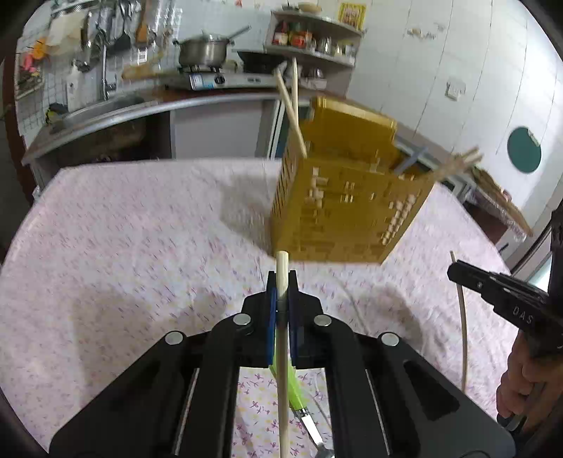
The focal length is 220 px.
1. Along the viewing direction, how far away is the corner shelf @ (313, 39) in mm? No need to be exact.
1241
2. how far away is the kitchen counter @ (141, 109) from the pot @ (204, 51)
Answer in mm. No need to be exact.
452
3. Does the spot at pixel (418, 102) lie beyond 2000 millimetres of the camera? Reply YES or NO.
NO.
